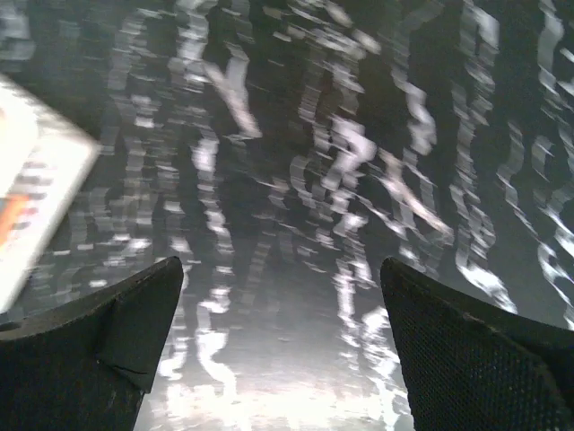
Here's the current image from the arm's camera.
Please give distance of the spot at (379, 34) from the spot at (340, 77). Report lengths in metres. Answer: 0.045
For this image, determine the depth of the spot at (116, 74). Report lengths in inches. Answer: 12.8
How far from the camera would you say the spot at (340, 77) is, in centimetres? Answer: 28.3
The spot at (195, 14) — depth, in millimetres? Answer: 311
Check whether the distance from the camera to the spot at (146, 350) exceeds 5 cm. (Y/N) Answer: Y.
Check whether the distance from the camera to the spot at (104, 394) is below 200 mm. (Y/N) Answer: Y.
